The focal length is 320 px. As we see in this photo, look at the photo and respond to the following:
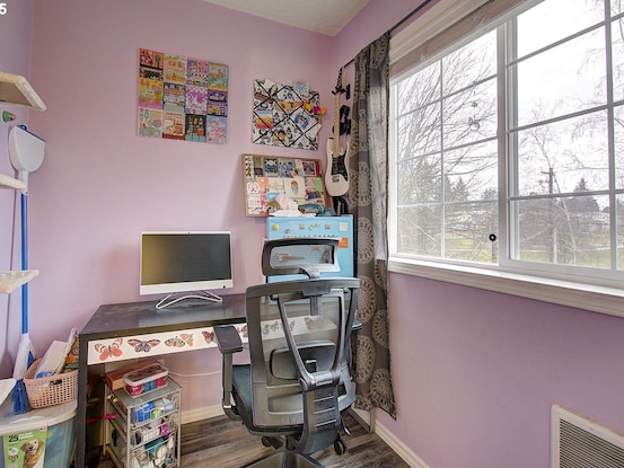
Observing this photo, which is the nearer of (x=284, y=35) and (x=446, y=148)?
(x=446, y=148)

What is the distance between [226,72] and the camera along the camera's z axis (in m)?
2.23

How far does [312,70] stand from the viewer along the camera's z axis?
251 centimetres

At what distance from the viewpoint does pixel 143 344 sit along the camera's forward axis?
4.97ft

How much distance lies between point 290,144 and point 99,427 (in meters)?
2.11

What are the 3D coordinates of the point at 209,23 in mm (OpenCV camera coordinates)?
(-690, -1419, 2192)

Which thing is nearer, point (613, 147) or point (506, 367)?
point (613, 147)

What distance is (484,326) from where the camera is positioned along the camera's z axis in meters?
1.33

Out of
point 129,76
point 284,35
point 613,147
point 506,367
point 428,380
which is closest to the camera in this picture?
point 613,147

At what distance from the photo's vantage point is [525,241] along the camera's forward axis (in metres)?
1.31

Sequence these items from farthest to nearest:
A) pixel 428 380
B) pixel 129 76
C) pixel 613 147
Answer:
pixel 129 76 → pixel 428 380 → pixel 613 147

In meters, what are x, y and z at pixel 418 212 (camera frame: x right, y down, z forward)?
(0.61, -0.12, 1.85)

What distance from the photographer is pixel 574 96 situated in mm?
1152

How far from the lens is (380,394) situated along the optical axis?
1.83 meters

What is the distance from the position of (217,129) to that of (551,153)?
188cm

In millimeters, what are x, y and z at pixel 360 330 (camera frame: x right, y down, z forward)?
(285, 569, 1900)

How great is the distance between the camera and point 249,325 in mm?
1221

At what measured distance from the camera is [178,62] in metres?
2.10

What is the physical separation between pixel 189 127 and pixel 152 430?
175 centimetres

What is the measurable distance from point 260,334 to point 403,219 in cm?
115

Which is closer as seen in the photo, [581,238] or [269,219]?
[581,238]

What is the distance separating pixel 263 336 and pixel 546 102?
141cm

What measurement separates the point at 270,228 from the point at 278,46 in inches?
55.0
